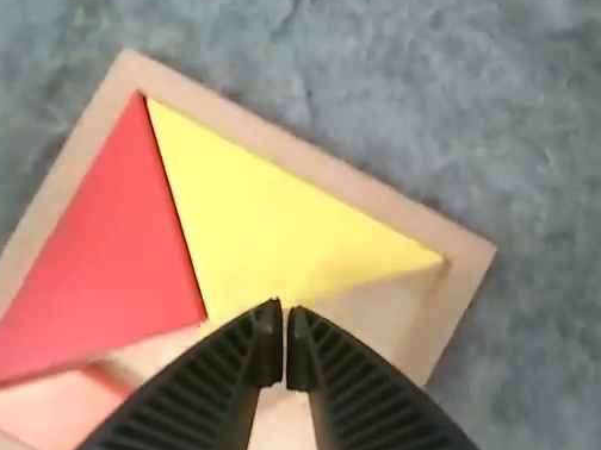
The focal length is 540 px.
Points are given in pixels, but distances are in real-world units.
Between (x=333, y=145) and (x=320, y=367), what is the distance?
7.6cm

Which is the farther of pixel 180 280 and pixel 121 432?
pixel 180 280

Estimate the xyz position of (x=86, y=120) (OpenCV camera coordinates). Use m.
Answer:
(-0.059, -0.029, 0.153)

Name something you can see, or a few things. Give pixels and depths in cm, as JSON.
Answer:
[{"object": "red triangle", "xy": [100, 268], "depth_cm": 14.9}]

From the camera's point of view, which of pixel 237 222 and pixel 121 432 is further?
pixel 237 222

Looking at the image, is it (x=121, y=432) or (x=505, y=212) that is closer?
(x=121, y=432)

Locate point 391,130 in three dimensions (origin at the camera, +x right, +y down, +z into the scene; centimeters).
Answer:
(2.7, -2.9, 16.1)

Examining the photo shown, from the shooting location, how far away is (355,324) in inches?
6.06

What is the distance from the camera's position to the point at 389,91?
16.2 cm

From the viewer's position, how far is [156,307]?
148 mm

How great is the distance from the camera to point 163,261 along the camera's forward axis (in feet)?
0.488

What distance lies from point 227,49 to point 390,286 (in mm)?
86

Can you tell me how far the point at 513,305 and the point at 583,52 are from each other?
80mm

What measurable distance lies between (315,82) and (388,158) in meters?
0.032

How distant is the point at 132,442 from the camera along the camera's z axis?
84 mm

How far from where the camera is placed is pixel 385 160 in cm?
16.1

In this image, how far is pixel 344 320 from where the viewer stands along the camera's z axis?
15.4 cm

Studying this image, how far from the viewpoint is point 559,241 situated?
6.20 inches
